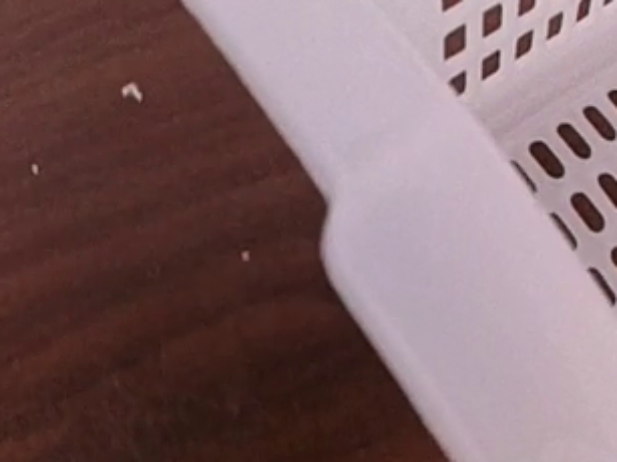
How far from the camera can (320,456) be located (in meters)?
0.145

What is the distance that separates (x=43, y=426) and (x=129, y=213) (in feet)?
0.183

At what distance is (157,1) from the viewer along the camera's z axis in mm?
181

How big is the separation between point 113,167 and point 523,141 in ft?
0.332

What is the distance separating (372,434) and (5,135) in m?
0.122

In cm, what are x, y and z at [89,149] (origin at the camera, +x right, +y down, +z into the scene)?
(-5.6, -2.2, 16.9)

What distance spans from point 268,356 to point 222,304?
0.016 meters

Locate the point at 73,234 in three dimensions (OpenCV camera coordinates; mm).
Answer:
(-58, 0, 162)

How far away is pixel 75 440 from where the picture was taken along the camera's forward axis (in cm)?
14.7

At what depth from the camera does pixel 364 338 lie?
0.153 metres

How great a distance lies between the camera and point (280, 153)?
0.167 m

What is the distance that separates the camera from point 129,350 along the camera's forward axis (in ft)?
0.502

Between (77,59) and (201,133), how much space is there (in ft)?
0.144

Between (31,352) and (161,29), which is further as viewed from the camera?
(161,29)

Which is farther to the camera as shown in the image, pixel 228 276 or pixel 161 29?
pixel 161 29

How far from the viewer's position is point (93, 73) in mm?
175

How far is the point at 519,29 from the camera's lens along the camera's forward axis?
138 mm

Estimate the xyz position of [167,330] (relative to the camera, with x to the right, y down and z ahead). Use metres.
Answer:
(-0.033, 0.023, 0.154)

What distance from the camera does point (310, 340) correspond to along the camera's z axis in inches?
6.02

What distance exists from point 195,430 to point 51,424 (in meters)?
0.035
